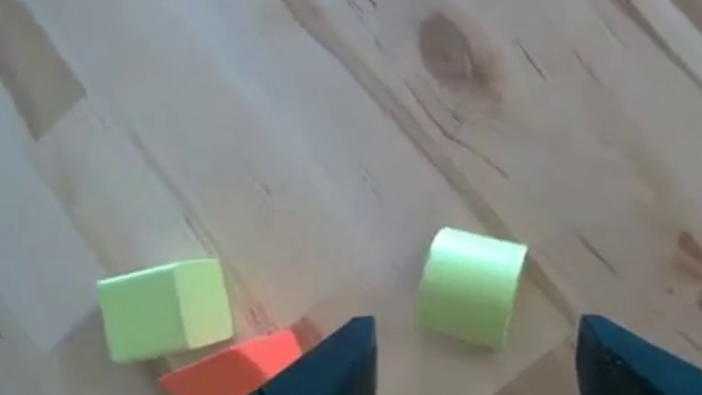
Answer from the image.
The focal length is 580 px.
**Figure out whether the green cube located at [166, 309] lies left or right of the hand.
[1] right [2] left**
2

**Distance, please: fingertips to the light green cylinder block located at [469, 286].
[1] 146 millimetres [2] 74 millimetres**
2

**Give me the range from the camera to the green cube located at [166, 309].
[1] 373 millimetres [2] 188 millimetres**
2

